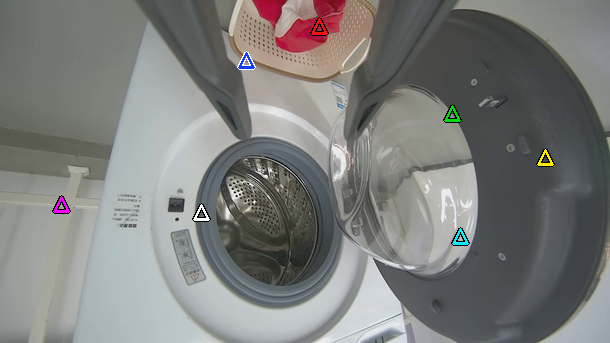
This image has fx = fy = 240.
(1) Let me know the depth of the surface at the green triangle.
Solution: Maybe 0.245 m.
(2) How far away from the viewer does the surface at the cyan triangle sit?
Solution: Approximately 0.247 m.
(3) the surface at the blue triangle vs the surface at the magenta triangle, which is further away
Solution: The surface at the magenta triangle lies farther out.
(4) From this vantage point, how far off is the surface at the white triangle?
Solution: The surface at the white triangle sits about 0.373 m away.
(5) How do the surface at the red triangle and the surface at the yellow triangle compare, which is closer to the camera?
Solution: The surface at the yellow triangle is closer to the camera.
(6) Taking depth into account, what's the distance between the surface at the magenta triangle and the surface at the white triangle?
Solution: The distance is about 0.857 m.
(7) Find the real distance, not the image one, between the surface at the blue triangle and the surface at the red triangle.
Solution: Close to 0.181 m.
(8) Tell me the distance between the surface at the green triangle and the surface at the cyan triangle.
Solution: ~0.133 m
